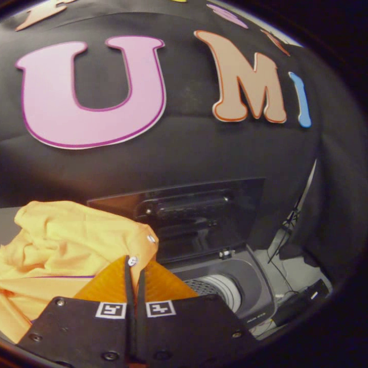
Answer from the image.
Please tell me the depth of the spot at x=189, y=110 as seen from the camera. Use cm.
28.5
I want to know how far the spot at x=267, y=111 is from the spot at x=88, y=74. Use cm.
41.7
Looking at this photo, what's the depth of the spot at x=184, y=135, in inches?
11.8
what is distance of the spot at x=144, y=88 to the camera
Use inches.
9.4
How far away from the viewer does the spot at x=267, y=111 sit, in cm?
36.4
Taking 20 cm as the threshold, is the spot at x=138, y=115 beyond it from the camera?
yep
